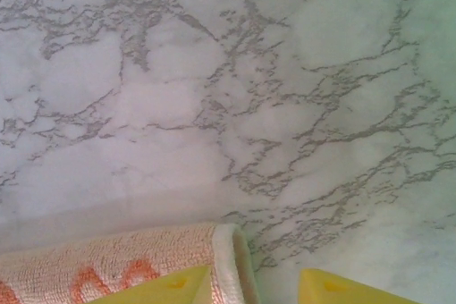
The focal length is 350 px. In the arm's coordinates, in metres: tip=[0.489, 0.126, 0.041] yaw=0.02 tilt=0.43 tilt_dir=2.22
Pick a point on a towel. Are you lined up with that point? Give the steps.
Towel: pixel (101, 262)
Going straight down, the gripper lands at: (275, 249)
Gap right in the picture ~ -0.062 m
Gap up in the picture ~ -0.008 m
Picture right, in the arm's axes = (cos(yaw), sin(yaw)) = (cos(0.02), sin(0.02)) = (1.000, 0.020)
Picture up, in the arm's axes = (-sin(yaw), cos(yaw)) = (-0.020, 1.000)
Move = gap right * picture right + gap up * picture up = -0.062 * (1.000, 0.020) + (-0.008) * (-0.020, 1.000) = (-0.062, -0.009) m
New position = tip + move = (0.489, 0.126) + (-0.062, -0.009) = (0.427, 0.117) m
Distance to move = sqrt((-0.062)**2 + (-0.009)**2) = 0.063 m
Lined up (within 0.02 m)? 0.063 >= 0.02, so no
